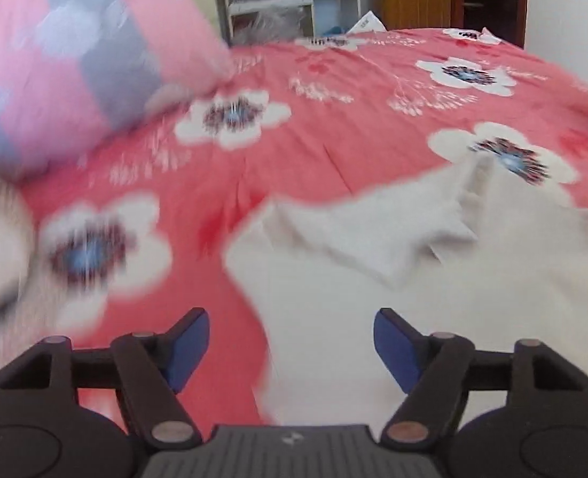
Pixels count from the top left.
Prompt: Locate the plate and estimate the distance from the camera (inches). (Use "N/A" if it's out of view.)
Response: N/A

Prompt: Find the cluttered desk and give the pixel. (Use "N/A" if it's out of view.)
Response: N/A

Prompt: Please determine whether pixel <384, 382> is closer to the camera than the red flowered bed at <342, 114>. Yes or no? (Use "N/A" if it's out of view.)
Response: yes

